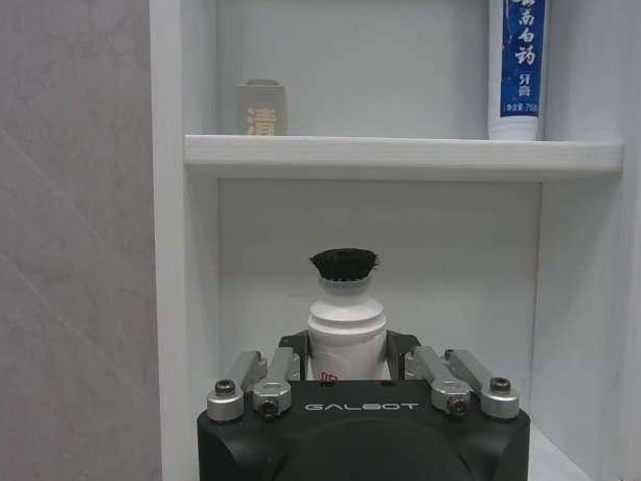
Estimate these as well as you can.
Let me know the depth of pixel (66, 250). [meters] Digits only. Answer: 0.344
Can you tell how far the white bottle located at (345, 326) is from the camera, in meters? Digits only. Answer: 0.207
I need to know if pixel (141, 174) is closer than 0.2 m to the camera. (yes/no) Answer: No
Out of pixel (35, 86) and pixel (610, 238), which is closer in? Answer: pixel (610, 238)
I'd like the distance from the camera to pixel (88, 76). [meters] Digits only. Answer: 0.334
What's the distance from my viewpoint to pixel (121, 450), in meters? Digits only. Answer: 0.355
